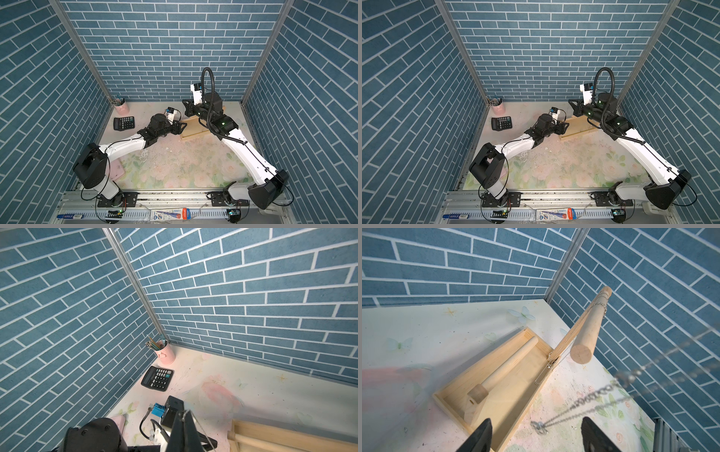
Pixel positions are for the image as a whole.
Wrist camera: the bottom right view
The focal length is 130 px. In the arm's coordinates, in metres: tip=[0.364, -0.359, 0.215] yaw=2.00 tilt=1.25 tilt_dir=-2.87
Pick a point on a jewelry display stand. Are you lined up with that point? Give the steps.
Jewelry display stand: at (517, 379)
Spot straight below the gripper: (489, 450)
Gap right in the picture ≈ 0.035 m
Gap up in the picture ≈ 0.142 m
Picture right, in the arm's axes = (cos(yaw), sin(yaw)) = (cos(2.00), sin(2.00)) = (-0.416, 0.909)
Picture up, in the arm's axes = (-sin(yaw), cos(yaw)) = (-0.909, -0.416)
Move = gap right · picture right + gap up · picture up = 0.035 · (-0.416, 0.909) + 0.142 · (-0.909, -0.416) = (-0.144, -0.027) m
Goal = tip + move = (0.364, -0.359) + (-0.144, -0.027) = (0.220, -0.386) m
Distance to move = √((-0.144)² + (-0.027)²) = 0.147 m
Lined up (within 0.02 m)? 0.147 ≥ 0.02, so no
